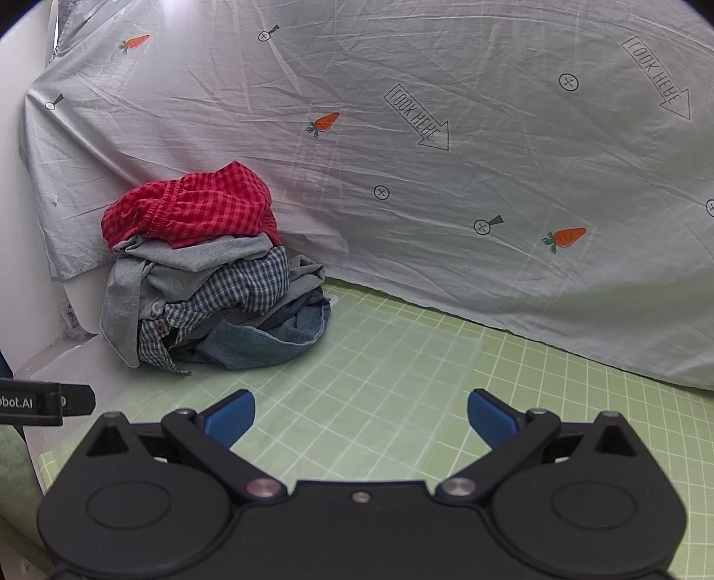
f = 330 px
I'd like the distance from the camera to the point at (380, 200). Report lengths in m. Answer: 0.603 m
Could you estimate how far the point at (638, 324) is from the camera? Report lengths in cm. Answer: 40.4 cm
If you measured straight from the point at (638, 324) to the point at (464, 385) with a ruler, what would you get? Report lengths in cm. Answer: 33.0 cm
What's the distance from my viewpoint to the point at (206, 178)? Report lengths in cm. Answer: 50.0 cm
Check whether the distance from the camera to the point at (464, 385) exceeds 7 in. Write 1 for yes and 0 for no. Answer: 1
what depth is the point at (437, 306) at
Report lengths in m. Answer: 0.605 m
